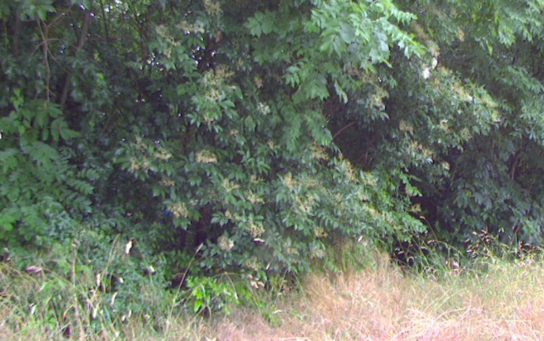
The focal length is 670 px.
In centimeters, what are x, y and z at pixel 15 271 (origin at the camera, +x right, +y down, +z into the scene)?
(-163, 62, 434)

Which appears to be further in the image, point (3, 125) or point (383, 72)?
point (383, 72)

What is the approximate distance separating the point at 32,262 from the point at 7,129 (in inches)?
32.6

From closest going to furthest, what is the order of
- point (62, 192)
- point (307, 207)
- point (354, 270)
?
point (62, 192)
point (307, 207)
point (354, 270)

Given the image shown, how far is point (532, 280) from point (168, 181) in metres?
3.25

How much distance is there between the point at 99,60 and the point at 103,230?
1.14 metres

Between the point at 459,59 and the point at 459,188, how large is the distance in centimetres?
185

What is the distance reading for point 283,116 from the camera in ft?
17.1

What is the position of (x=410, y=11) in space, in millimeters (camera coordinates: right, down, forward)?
(710, -778, 3417)

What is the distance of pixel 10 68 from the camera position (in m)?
4.26

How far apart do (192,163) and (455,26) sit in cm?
249

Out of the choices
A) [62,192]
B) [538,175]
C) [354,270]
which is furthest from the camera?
[538,175]

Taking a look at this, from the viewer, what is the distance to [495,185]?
8.55 m

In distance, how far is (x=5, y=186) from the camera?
435 centimetres

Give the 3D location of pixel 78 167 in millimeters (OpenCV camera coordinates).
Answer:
(-1380, -17, 4871)

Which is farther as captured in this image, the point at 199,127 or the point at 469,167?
the point at 469,167

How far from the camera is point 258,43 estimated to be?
4.54 metres

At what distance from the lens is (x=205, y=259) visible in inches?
192

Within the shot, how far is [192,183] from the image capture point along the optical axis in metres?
4.76

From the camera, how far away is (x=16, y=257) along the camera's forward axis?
170 inches

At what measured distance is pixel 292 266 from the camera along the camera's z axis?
507cm

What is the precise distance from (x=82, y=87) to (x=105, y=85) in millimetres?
212

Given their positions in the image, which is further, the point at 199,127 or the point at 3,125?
the point at 199,127
